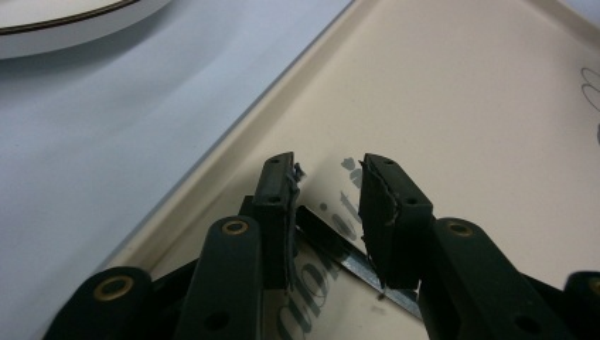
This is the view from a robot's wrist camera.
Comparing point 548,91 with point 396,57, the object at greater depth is point 548,91.
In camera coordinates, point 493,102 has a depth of 0.178 m.
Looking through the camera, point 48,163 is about 0.094 m away.
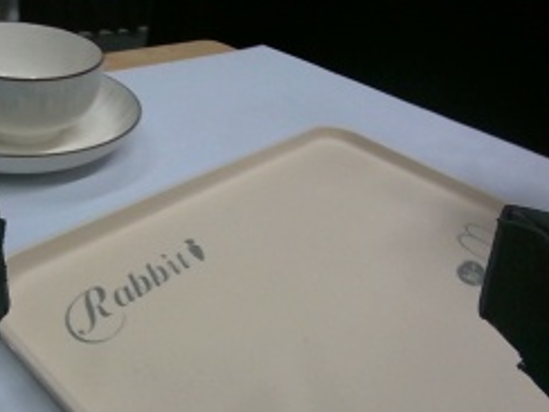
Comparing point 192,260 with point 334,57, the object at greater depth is point 334,57.
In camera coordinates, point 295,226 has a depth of 0.347 m.
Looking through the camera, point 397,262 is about 0.344 m away.
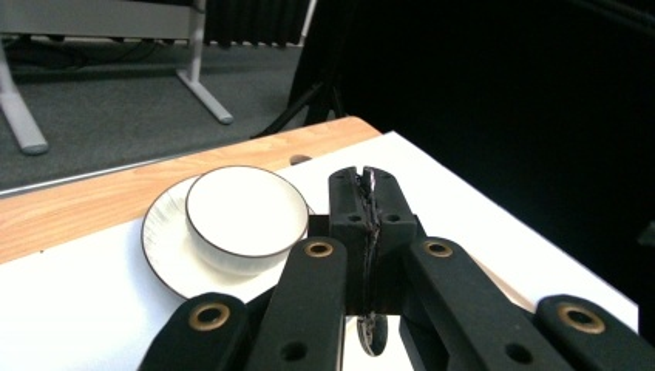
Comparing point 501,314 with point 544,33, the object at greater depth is point 544,33.
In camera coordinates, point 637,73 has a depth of 0.811 m.
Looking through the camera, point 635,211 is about 0.884 m away.
